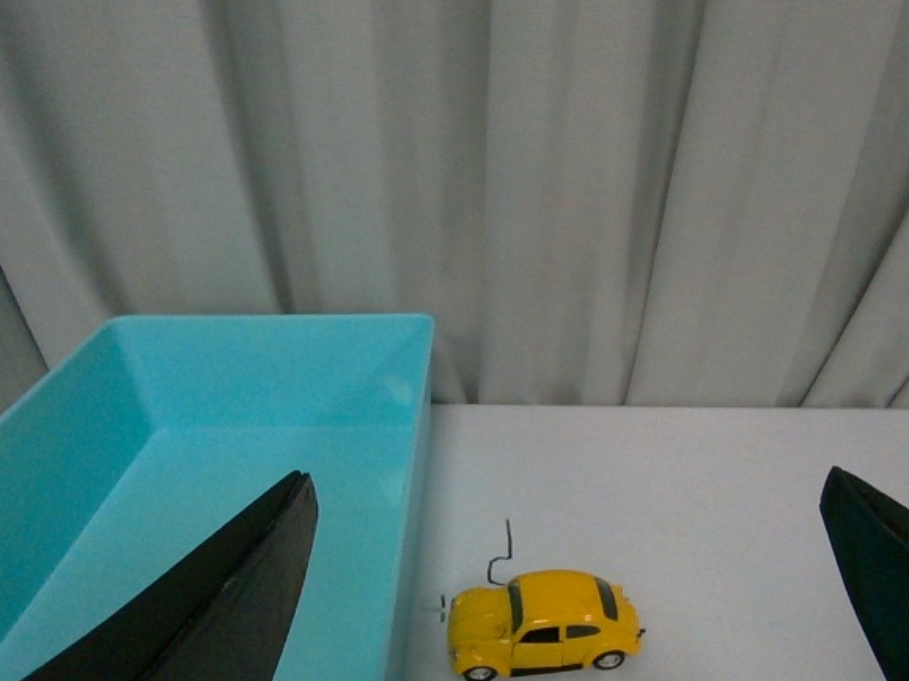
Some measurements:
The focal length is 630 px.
The yellow beetle toy lies roughly 25.3 centimetres from the fingertips.
